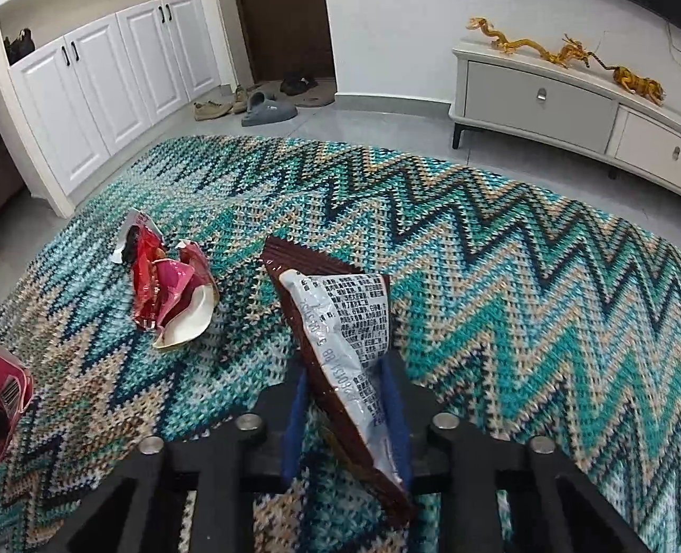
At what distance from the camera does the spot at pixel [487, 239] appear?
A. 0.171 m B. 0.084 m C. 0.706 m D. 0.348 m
A

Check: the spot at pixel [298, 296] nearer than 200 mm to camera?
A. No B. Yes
B

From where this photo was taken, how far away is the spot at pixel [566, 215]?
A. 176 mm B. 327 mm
A

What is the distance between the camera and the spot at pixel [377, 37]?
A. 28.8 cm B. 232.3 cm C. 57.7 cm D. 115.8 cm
D

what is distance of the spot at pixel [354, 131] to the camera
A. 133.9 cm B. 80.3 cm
A

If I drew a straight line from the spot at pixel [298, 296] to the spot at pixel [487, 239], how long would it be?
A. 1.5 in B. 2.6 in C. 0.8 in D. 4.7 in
D

